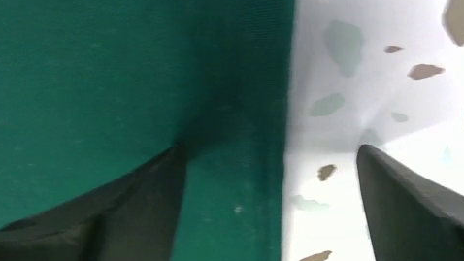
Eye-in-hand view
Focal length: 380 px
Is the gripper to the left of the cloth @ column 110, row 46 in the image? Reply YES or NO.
NO
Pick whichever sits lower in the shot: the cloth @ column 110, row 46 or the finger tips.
The finger tips are lower in the shot.
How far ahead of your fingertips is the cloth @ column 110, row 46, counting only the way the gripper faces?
1.0 centimeters along the approach axis.
